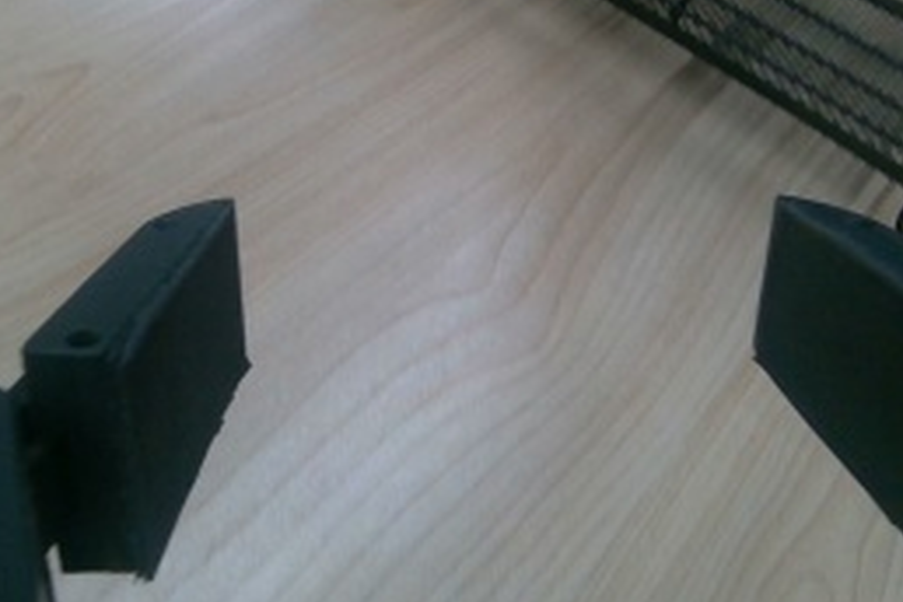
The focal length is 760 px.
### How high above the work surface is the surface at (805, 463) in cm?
It's 0.0 cm up.

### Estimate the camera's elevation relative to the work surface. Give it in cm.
It's 20.8 cm up.

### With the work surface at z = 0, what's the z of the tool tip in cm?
The drop is 11.1 cm.

